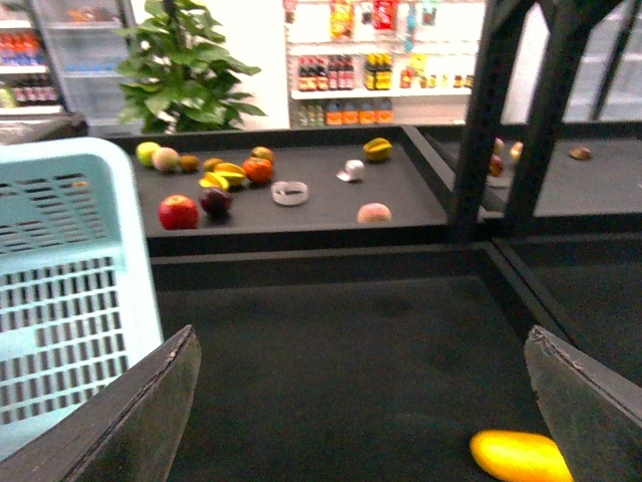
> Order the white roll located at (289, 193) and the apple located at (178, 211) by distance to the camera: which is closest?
apple
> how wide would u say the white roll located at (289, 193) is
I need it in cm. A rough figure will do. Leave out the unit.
10
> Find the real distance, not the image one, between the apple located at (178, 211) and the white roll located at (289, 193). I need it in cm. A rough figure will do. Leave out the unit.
32
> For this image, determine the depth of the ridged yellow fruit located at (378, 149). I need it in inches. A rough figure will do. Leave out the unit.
53
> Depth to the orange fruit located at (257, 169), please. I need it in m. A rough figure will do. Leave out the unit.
1.21
